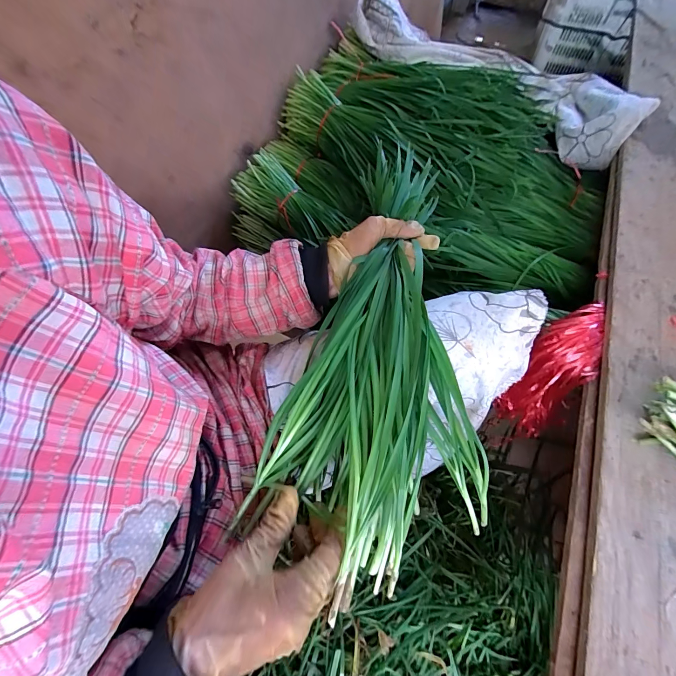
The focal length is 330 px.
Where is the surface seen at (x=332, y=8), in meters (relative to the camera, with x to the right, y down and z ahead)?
(-0.011, -0.746, 0.724)

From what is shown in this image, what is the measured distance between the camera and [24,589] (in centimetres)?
13.9

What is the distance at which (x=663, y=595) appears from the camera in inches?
10.91

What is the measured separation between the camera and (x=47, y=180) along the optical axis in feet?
0.536

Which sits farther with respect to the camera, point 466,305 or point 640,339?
point 640,339

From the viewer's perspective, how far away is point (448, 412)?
332 millimetres

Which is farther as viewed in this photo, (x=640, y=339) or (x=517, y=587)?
(x=517, y=587)

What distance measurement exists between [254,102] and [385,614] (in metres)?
0.893

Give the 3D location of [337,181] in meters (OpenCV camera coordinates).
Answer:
(-0.001, -0.315, 0.649)

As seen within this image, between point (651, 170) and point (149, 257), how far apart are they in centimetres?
76.0

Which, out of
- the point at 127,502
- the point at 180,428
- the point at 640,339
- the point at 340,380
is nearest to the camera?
the point at 127,502

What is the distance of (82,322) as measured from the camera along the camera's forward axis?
0.604 feet

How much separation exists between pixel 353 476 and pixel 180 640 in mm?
140

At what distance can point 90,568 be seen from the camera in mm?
180

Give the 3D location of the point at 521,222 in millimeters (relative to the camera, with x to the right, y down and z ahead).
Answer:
(316, -200, 546)

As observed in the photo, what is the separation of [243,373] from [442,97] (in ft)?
2.009

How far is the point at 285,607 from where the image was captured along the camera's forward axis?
8.08 inches

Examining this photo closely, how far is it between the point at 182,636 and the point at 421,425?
22.6 cm

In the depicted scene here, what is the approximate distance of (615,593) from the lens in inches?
10.94

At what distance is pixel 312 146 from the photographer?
2.227 ft

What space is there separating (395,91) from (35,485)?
0.768 meters

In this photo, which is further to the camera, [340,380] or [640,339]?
[640,339]

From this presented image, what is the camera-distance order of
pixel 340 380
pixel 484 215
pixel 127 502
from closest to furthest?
pixel 127 502 < pixel 340 380 < pixel 484 215
